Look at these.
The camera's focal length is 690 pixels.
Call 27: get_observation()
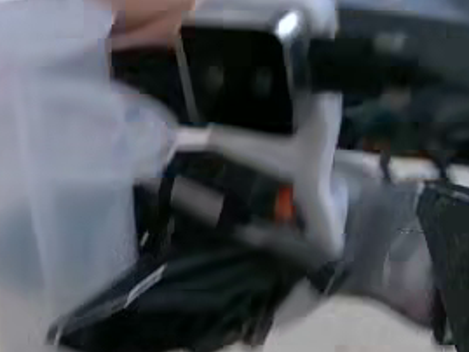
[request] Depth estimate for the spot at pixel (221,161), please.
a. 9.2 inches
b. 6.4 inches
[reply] a
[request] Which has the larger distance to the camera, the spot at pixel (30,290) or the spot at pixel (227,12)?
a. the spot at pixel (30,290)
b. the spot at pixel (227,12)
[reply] b
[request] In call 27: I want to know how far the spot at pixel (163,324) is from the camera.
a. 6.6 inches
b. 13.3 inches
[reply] a
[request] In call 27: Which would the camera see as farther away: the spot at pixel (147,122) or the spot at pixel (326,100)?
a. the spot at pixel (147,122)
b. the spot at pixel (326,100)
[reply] b
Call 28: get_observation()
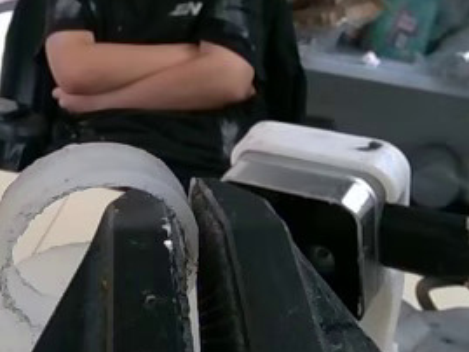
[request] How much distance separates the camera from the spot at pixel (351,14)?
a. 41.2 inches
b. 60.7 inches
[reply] b
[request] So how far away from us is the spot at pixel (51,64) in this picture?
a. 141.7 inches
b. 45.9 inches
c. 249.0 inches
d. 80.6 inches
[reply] b
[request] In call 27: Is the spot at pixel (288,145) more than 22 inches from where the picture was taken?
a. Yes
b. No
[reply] b
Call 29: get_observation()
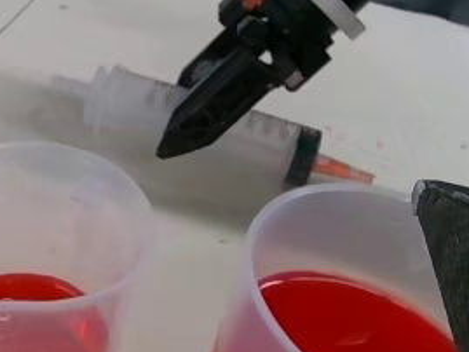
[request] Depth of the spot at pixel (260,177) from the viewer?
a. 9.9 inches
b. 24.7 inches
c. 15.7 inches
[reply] c
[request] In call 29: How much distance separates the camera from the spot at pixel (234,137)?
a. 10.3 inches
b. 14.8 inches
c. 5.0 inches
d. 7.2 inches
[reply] b
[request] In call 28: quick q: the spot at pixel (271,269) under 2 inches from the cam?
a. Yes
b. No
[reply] b
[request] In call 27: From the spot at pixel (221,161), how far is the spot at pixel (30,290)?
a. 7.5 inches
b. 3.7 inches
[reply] b
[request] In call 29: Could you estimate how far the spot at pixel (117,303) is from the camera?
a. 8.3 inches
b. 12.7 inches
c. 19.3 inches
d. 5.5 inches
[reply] a
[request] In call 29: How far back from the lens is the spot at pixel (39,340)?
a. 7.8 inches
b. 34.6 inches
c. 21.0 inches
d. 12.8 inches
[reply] a
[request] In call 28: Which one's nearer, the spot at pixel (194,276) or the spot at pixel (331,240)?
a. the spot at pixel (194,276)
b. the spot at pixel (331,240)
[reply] a
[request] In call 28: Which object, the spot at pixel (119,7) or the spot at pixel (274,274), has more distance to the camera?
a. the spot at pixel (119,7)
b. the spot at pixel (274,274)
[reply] a
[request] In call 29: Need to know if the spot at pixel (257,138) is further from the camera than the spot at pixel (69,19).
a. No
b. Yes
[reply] a
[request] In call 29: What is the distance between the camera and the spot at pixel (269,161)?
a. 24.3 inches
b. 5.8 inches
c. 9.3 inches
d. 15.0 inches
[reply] d
